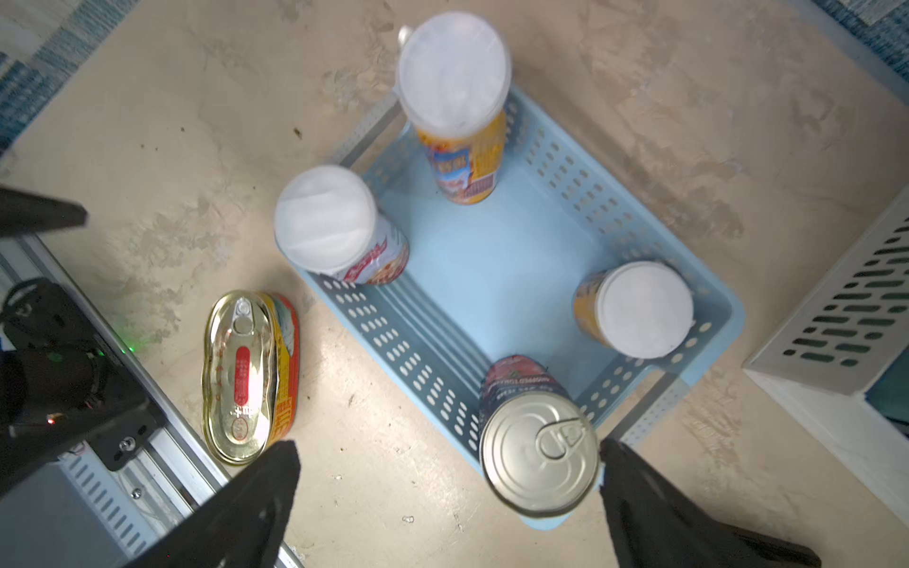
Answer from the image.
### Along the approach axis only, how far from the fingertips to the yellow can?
14.0 cm along the approach axis.

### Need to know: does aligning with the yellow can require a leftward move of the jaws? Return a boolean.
False

